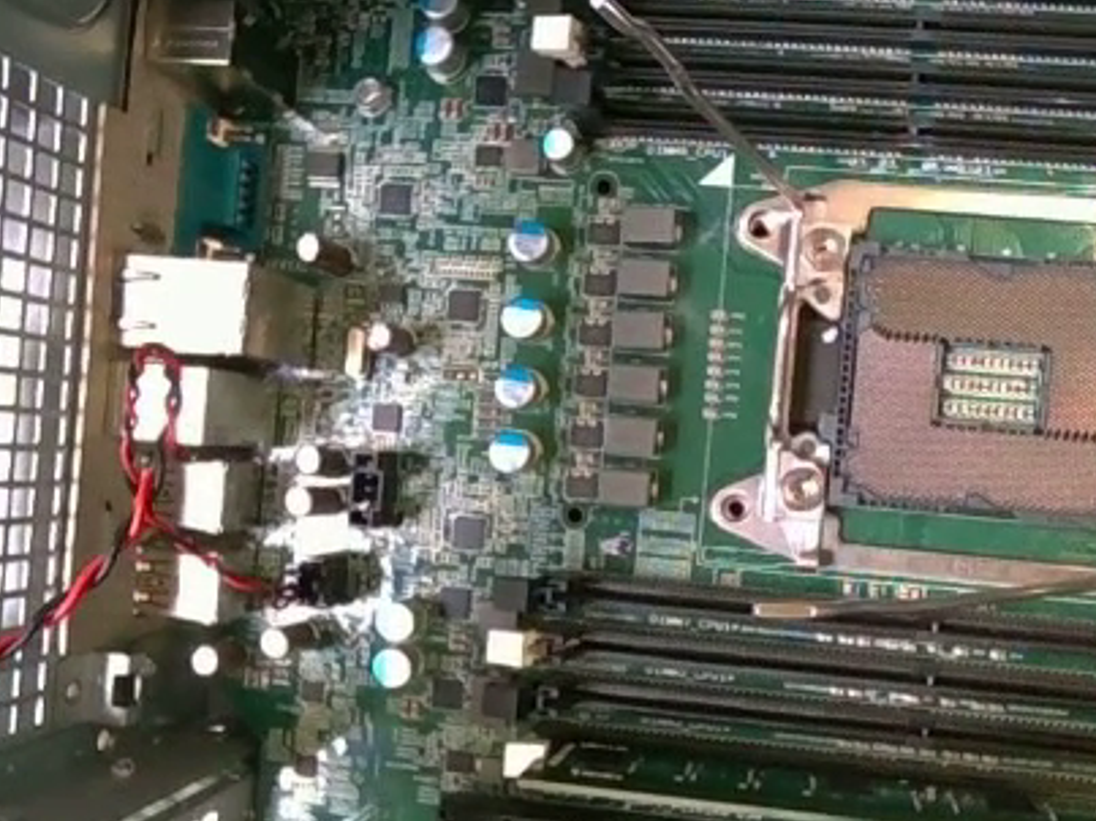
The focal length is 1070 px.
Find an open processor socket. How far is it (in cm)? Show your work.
Position in the image: (996, 373)
Endpoints: (983, 579), (1012, 194)
Size in the image = sqrt((1012 - 983)**2 + (579 - 194)**2) = 386 px
Real size ~ 7.6 cm
Distance = focal length * real size / size in the image = 1070 * 7.6 / 386 = 21.1 cm
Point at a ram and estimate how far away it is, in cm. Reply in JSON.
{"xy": [915, 789], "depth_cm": 19.9}
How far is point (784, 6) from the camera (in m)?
0.210
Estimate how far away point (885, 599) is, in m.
0.211
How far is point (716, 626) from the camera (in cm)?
21.5
